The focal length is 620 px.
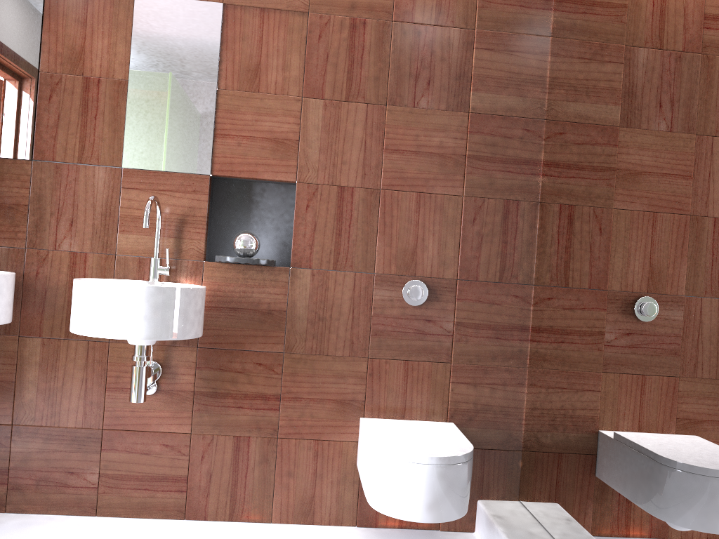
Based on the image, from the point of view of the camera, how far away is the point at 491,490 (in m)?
2.37

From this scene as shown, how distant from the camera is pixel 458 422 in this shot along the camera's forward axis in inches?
92.7

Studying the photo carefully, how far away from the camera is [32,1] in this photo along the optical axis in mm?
2236

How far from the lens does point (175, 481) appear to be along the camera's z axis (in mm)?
2281

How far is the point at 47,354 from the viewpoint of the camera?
2243 mm

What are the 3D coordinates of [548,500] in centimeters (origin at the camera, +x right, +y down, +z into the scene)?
(64, 78, 210)

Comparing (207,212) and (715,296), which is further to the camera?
(207,212)

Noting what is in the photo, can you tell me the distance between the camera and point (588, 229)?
1.94 metres

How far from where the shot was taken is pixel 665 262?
1512mm

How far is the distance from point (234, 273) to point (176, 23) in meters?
0.94

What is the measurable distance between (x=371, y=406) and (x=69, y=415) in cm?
110

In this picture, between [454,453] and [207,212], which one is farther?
[207,212]

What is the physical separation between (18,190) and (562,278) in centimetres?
194

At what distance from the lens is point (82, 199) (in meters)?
2.25

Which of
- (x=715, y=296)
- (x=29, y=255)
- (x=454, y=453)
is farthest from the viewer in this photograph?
(x=29, y=255)

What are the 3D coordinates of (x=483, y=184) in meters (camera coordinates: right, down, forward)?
(0.47, -0.32, 2.36)

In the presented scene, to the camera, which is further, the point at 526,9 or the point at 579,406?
the point at 526,9

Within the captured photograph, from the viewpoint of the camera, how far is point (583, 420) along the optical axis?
1.88 m

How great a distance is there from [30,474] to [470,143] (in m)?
2.02

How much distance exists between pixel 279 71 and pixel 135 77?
521mm

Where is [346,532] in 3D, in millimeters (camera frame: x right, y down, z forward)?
(-48, 963, 2281)

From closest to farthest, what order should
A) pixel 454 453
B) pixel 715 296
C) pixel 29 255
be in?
1. pixel 715 296
2. pixel 454 453
3. pixel 29 255

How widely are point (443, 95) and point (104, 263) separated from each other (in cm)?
140
